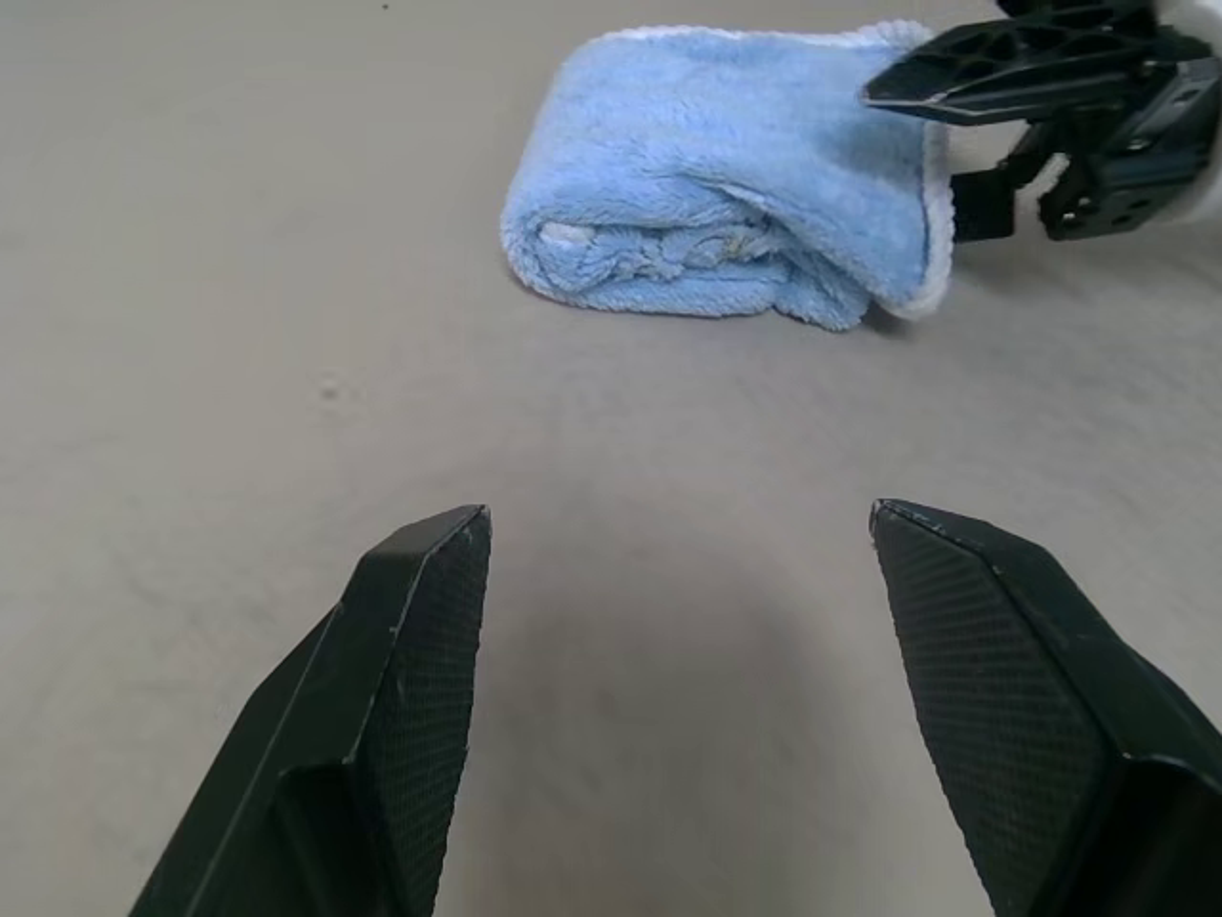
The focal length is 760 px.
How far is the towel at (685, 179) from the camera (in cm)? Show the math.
Physical span ≈ 13.8 cm
Edges: (513, 182), (947, 175)
Span in the image = √((947 − 513)² + (182 − 175)²) = 434 px
Distance from the camera = focal length × physical span ÷ span in the image = 760 × 13.8 ÷ 434 = 24.2 cm
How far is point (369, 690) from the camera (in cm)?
6.4
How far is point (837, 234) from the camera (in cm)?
22.8
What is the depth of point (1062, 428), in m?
0.240
